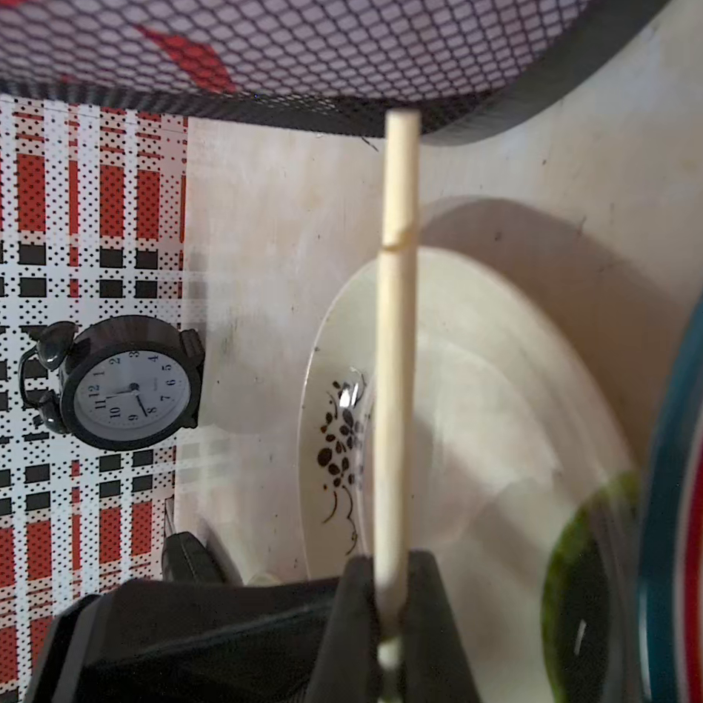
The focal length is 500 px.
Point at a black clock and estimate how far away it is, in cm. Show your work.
Position in the image: (127, 369)
Opposite edges: (111, 318), (111, 450)
Size in the image = 450 - 318 = 132 px
Real size ≈ 10.6 cm
Distance from the camera = focal length × real size / size in the image = 500 × 10.6 / 132 = 40.2 cm
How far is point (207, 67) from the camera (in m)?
0.108
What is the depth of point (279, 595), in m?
0.129
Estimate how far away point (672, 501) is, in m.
0.076
